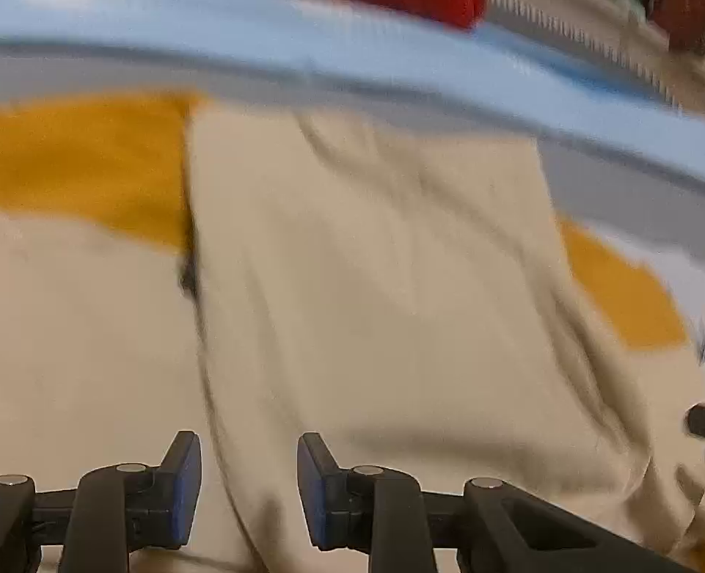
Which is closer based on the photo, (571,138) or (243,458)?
(243,458)

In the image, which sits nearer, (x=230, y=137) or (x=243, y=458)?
(x=243, y=458)

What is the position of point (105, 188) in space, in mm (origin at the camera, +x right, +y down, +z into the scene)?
(-133, -55, 273)

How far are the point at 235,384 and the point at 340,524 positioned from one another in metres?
0.137

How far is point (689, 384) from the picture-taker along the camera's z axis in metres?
0.387

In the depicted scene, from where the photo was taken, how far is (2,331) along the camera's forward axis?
20.7 centimetres

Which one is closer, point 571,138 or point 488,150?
point 488,150

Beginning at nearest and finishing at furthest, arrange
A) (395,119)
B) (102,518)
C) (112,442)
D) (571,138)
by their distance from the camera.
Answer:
1. (102,518)
2. (112,442)
3. (395,119)
4. (571,138)

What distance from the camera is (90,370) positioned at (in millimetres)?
216

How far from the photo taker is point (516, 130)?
0.603 meters

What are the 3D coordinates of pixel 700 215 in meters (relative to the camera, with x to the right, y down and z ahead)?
(0.528, -0.110, 0.695)

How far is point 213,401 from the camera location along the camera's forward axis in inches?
8.85

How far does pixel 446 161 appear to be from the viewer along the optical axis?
1.186 ft

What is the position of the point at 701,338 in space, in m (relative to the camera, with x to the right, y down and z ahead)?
(0.350, 0.045, 0.461)

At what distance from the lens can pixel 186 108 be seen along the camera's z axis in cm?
32.8

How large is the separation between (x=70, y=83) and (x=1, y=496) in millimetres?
411

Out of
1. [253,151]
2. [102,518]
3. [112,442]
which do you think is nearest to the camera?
[102,518]

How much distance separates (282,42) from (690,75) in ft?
4.349

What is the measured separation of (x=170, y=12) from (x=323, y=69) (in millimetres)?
164

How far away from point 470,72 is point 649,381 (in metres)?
0.411

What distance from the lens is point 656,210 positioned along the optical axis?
0.622 meters

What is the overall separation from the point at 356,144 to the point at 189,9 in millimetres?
292

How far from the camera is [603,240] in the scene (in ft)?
1.638
